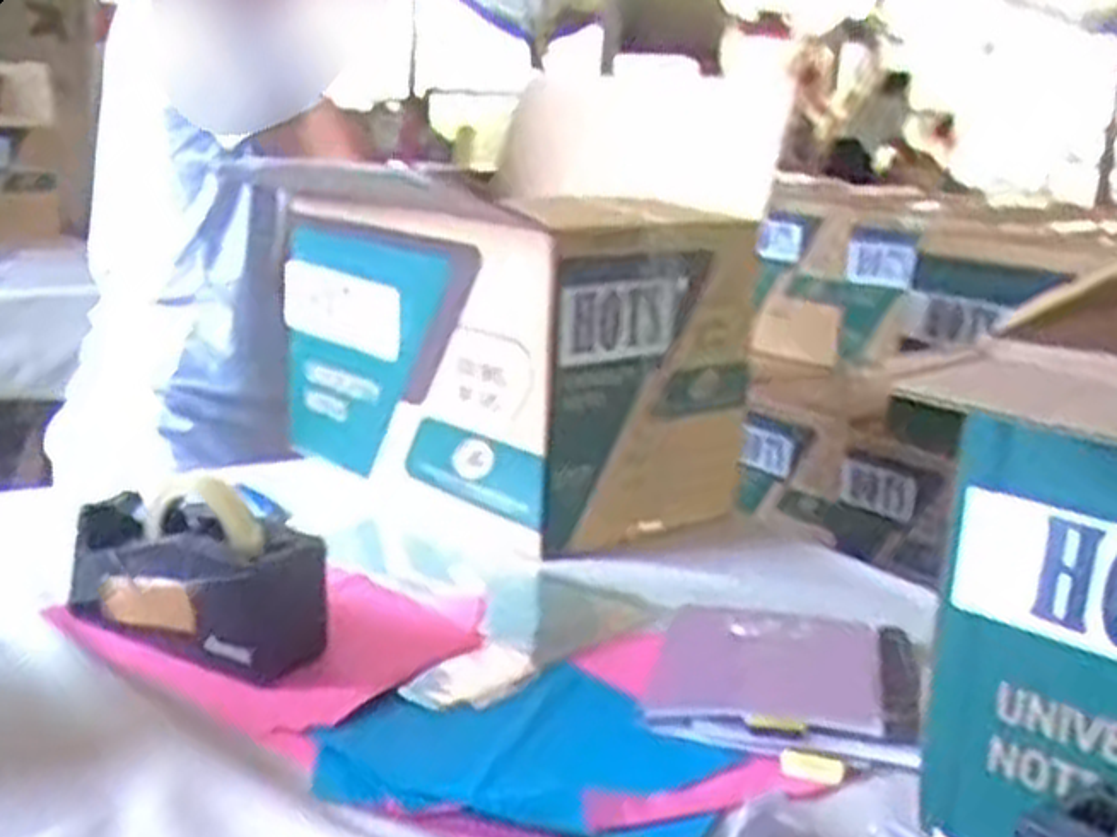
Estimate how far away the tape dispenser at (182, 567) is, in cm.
96.9
